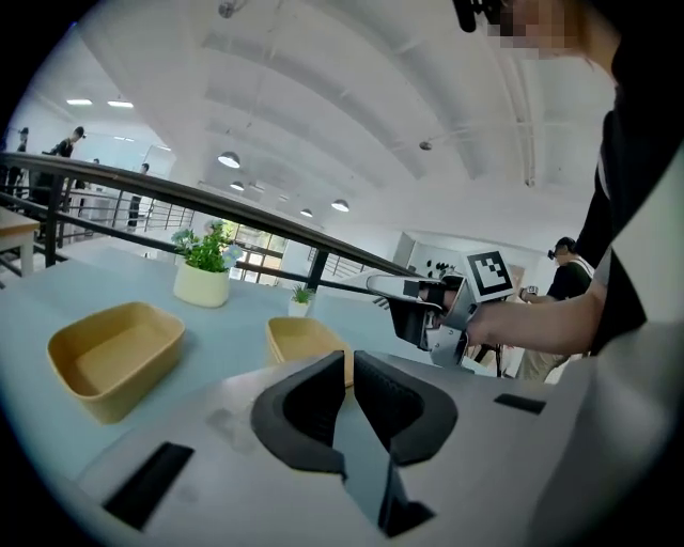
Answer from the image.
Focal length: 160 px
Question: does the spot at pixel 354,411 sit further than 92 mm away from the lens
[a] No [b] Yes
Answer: b

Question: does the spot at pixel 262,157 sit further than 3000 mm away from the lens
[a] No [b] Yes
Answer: b

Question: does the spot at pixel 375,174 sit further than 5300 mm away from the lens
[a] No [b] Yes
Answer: a

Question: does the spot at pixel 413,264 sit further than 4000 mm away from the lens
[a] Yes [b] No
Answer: a

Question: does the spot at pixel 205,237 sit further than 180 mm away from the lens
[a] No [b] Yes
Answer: b

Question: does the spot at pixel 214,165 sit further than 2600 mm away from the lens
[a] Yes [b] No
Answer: a

